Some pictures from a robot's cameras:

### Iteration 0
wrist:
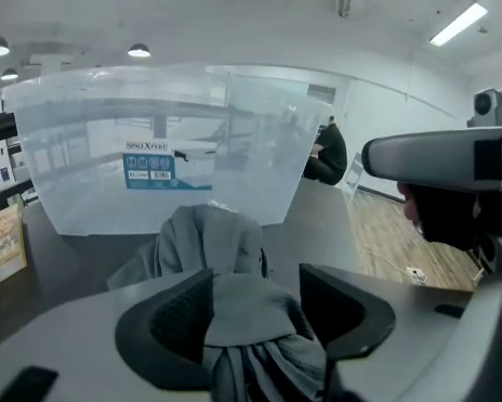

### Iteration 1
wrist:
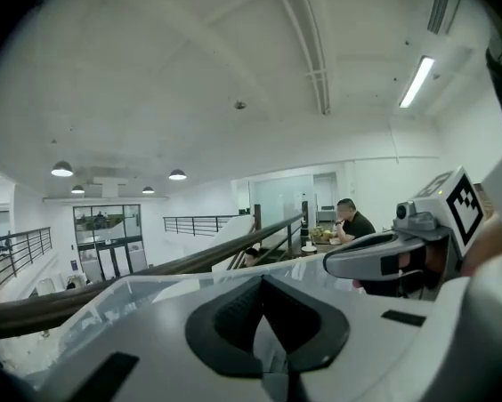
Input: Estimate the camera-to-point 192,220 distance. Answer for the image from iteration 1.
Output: 550.9 centimeters
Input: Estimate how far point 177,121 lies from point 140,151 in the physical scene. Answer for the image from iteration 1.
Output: 195.2 centimeters
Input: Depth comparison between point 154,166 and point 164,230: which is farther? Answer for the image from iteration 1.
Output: Point 164,230
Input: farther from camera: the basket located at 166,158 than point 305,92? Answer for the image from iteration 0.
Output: No
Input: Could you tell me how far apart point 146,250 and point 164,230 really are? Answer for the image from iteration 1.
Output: 142.6 centimeters
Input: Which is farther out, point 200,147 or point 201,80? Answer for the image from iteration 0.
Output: Point 200,147
